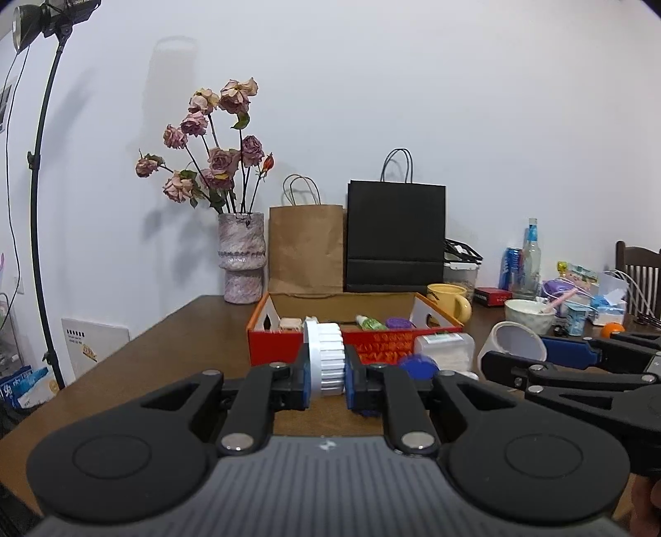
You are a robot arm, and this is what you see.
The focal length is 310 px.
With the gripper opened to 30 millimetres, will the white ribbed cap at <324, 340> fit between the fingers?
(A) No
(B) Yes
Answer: (B) Yes
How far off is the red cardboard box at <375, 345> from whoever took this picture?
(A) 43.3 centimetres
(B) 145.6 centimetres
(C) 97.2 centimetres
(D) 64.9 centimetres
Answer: (A) 43.3 centimetres
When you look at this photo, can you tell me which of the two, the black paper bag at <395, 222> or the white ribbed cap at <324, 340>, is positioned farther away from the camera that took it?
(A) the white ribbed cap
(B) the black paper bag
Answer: (B) the black paper bag
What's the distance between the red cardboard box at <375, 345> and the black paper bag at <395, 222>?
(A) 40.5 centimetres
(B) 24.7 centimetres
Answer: (A) 40.5 centimetres
